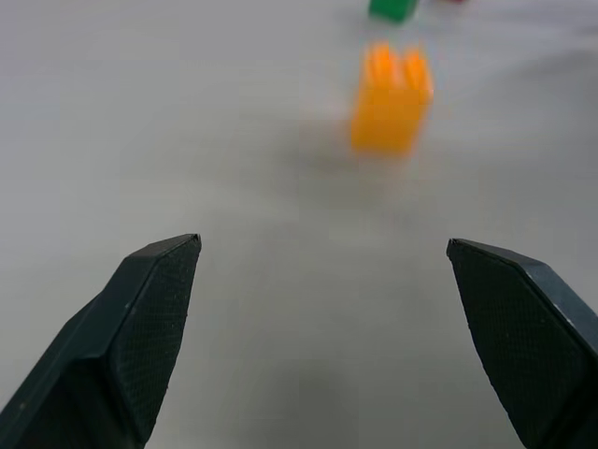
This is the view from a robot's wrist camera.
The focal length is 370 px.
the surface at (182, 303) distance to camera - 8.6 cm
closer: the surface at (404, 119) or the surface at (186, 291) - the surface at (186, 291)
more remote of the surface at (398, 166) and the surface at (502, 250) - the surface at (398, 166)
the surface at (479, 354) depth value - 8.2 cm
